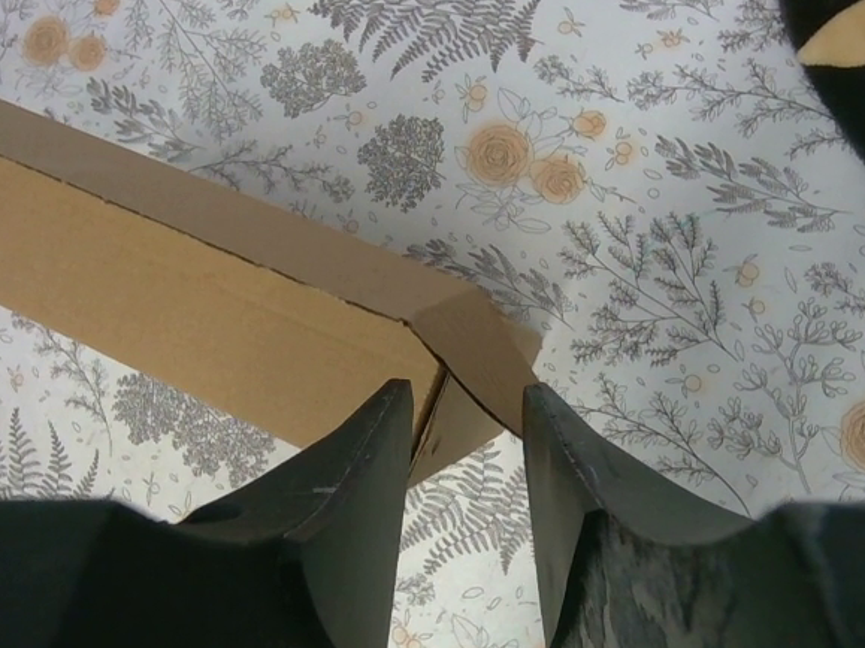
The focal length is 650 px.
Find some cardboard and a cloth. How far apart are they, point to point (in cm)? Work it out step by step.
Cardboard: at (232, 296), depth: about 20.8 cm
Cloth: at (544, 117), depth: about 39.4 cm
Difference across the image: about 16.8 cm
Depth difference = 39.4 - 20.8 = 18.6 cm
Distance = sqrt(difference across the image^2 + depth difference^2) = sqrt(16.8^2 + 18.6^2) = 25.1 cm
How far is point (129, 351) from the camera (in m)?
0.219
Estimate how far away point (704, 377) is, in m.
0.355
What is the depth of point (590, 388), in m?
0.367
